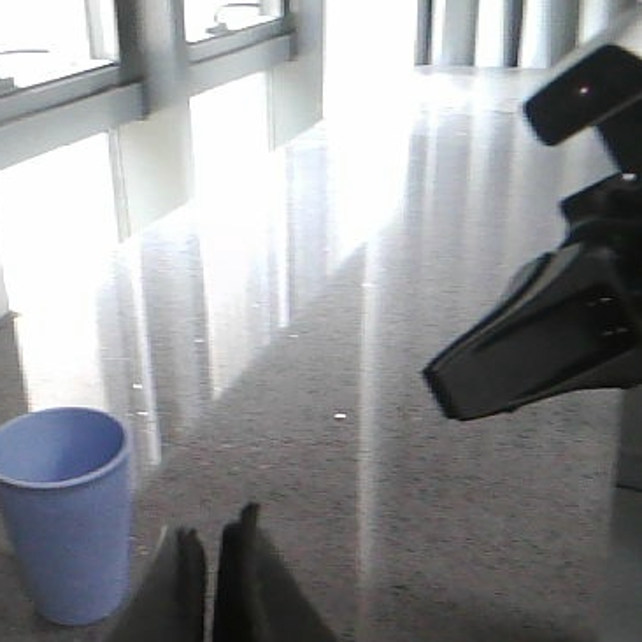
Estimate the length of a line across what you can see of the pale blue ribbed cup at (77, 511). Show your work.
True size ≈ 7.0 cm
Edge pixels: (10, 535), (131, 493)
Size in the image = √((131 − 10)² + (535 − 493)²) = 128 px
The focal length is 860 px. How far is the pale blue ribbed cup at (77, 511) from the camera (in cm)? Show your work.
Depth = focal length × true size / size in the image = 860 × 7.0 / 128 = 47.0 cm
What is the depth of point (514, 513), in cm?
58.7
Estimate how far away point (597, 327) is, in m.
0.313
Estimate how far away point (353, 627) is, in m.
0.499
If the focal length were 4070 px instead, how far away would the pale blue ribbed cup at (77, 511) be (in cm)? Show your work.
Depth = focal length × true size / size in the image = 4070 × 7.0 / 128 = 222.6 cm
